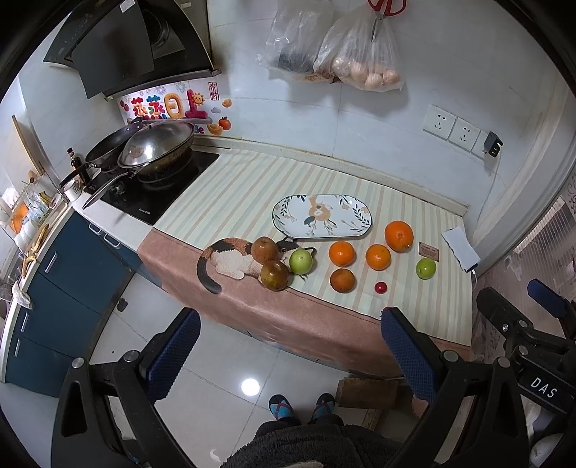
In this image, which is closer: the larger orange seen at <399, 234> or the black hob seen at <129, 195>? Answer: The larger orange
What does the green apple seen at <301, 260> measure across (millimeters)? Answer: 52 millimeters
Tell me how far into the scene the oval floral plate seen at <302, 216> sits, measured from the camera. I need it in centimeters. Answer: 61.9 centimeters
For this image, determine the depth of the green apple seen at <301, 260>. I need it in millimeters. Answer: 488 millimeters
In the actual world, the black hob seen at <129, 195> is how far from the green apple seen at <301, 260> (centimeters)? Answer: 73.9 centimeters
